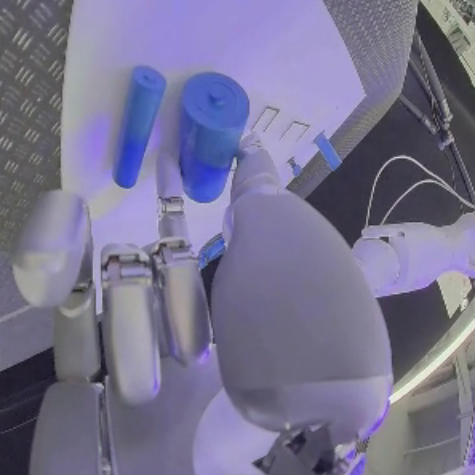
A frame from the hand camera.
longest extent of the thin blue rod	5.3 cm.
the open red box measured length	Not in view.
